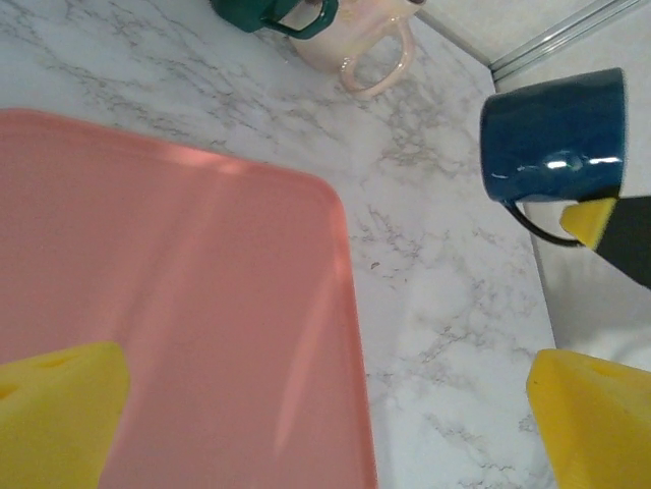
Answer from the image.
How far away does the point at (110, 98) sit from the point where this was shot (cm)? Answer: 26.7 centimetres.
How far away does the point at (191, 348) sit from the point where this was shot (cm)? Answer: 25.9 centimetres.
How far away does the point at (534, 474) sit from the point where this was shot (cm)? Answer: 50.3 centimetres.
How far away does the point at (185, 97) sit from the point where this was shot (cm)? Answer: 30.5 centimetres.
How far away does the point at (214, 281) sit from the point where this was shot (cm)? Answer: 28.0 centimetres.
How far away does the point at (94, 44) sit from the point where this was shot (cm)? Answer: 26.8 centimetres.
